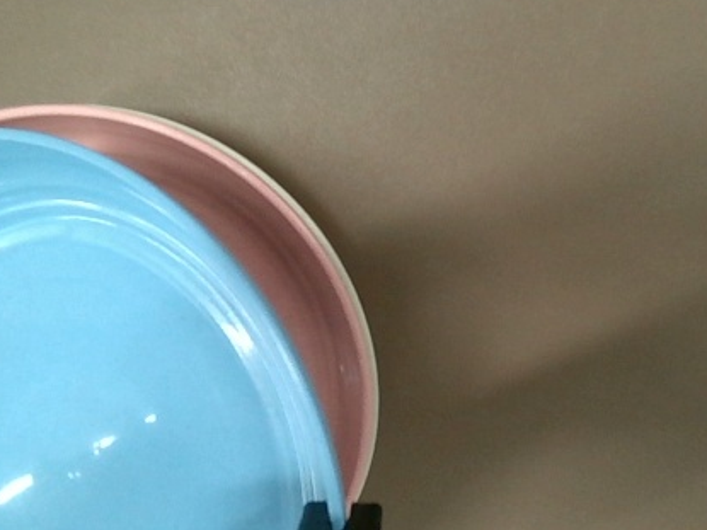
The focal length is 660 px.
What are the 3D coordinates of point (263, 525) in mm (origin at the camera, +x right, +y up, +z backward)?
(-23, -66, -163)

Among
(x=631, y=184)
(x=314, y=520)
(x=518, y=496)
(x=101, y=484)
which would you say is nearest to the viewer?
(x=314, y=520)

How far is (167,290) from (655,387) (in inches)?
7.28

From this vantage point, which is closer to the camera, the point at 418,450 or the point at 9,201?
the point at 9,201

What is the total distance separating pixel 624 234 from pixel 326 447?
146mm

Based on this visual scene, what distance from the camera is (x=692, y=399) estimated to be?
0.243 meters

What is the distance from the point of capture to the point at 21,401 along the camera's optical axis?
172 mm

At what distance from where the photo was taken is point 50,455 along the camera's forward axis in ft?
0.562

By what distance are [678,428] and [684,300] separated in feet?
0.167

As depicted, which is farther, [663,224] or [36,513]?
[663,224]

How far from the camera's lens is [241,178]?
22.2 cm

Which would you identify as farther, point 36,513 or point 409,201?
point 409,201

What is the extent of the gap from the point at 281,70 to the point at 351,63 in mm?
25

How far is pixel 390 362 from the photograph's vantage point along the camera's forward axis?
255 mm

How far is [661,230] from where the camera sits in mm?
235

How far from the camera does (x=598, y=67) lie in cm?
23.0

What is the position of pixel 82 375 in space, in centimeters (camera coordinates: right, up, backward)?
(-6.8, -2.8, -16.8)

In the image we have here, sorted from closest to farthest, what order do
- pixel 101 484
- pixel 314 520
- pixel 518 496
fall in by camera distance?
pixel 314 520 → pixel 101 484 → pixel 518 496

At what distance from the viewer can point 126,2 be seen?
247 millimetres

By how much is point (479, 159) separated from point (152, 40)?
0.126m

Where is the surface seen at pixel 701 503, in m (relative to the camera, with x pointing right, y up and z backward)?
(0.138, -0.095, -0.248)

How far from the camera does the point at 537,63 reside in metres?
0.232

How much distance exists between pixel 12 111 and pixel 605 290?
0.222 meters
